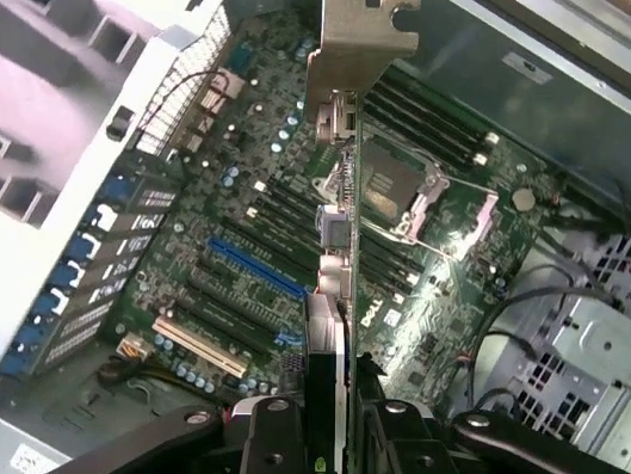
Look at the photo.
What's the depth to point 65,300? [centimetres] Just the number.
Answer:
28.9
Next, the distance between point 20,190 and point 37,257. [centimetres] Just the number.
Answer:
16.7
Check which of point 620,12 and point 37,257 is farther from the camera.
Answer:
point 620,12
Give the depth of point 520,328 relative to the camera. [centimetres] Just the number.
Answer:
43.1
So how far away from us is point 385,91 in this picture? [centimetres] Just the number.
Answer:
39.7
